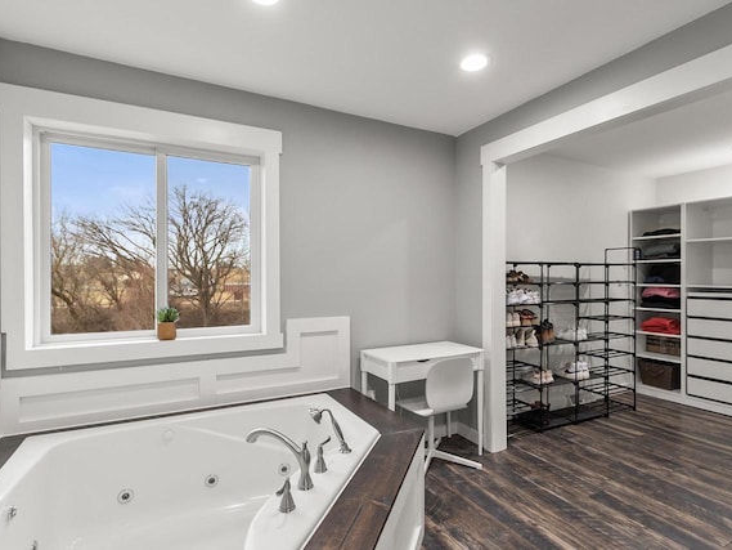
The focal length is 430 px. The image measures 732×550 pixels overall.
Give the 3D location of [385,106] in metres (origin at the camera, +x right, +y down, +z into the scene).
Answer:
(0.13, -1.11, 2.82)

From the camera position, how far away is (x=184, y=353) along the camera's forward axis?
2.43 metres

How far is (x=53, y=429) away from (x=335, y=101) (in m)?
2.37

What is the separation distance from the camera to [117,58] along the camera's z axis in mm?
2235

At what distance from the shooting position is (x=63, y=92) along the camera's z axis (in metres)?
2.18

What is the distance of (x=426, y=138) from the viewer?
3.30 metres

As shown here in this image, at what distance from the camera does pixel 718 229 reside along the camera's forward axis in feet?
14.0

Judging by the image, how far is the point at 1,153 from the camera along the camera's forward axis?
204 centimetres

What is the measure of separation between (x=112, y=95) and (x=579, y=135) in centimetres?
256

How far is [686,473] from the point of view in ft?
8.74

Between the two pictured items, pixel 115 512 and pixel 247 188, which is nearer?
pixel 115 512

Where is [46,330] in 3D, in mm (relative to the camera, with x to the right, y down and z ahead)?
(-1680, 291, 2305)

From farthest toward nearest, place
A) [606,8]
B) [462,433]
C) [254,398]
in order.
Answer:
[462,433] > [254,398] > [606,8]

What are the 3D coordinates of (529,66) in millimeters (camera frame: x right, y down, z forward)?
(872, -1111, 2269)

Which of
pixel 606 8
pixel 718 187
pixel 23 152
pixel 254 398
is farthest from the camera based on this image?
pixel 718 187

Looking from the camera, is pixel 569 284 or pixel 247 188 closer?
pixel 247 188

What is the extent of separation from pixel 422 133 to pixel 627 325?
317cm

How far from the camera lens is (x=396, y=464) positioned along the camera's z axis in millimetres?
1771

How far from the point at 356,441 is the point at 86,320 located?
1628mm

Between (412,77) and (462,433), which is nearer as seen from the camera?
(412,77)

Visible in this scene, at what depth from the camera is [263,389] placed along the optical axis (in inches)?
104

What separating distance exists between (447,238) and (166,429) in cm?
231

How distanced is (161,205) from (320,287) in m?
1.08
